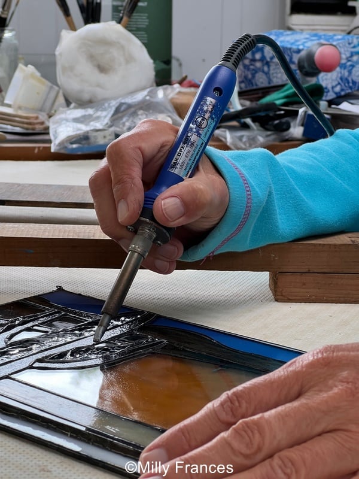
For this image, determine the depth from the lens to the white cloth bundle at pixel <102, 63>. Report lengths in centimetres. About 134 centimetres
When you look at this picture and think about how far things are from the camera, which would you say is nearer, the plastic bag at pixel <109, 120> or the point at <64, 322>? The point at <64, 322>
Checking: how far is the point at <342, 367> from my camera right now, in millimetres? About 509 millimetres
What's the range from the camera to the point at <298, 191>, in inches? About 29 inches
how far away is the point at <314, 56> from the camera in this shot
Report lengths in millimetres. About 1225 millimetres
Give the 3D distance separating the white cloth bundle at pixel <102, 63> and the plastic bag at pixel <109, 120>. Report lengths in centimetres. About 14 centimetres
